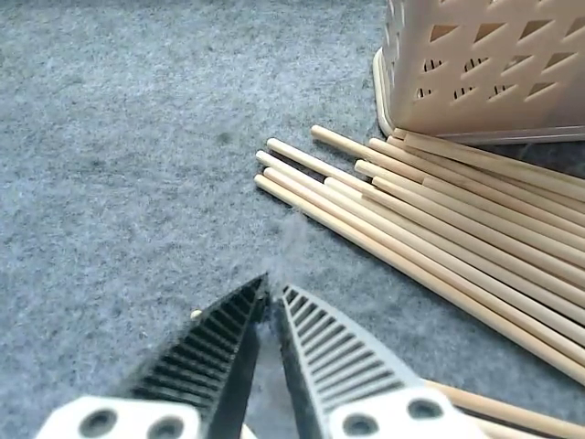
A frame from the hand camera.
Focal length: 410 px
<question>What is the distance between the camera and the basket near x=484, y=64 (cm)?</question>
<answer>16.0 cm.</answer>
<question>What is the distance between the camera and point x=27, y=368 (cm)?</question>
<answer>17.3 cm.</answer>
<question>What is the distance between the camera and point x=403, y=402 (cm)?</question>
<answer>7.6 cm.</answer>
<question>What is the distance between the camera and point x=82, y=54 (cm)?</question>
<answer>25.6 cm.</answer>
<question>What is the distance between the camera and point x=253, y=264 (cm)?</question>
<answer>18.4 cm.</answer>
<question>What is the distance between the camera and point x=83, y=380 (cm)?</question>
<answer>16.9 cm.</answer>
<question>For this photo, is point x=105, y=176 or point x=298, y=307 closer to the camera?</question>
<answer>Point x=298, y=307.</answer>
